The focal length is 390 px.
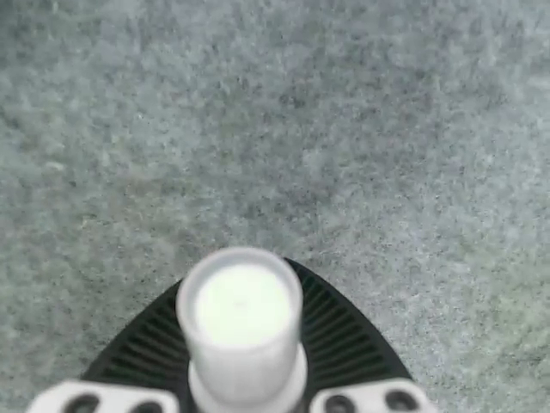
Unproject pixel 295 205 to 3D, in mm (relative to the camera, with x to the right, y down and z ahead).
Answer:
(5, -1, 150)

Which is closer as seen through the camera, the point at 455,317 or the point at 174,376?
the point at 174,376

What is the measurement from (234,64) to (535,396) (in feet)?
0.669

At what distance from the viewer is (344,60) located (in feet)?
0.456

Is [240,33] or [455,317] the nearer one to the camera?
[240,33]

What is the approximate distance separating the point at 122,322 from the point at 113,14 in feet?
0.368

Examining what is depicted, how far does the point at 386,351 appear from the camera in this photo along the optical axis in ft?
0.293

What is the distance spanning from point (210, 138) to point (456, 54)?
0.095 m

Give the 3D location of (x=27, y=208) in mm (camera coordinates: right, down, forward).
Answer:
(-92, 0, 140)

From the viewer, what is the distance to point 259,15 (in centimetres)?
13.2

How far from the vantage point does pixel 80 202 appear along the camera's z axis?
0.463 feet

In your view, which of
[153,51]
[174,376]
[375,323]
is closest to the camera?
[174,376]

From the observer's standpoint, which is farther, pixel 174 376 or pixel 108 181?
pixel 108 181

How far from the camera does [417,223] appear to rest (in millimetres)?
158

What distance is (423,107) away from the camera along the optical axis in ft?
0.480

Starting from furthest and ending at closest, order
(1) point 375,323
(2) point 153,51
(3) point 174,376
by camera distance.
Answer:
(1) point 375,323
(2) point 153,51
(3) point 174,376

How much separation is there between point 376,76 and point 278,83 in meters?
0.036

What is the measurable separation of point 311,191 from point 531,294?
110mm

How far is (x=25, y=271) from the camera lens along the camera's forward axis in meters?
0.145

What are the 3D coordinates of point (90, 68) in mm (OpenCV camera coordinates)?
(-65, -47, 131)

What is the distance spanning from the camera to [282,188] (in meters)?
0.148

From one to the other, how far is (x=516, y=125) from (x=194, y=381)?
147 mm

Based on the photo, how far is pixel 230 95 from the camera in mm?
138
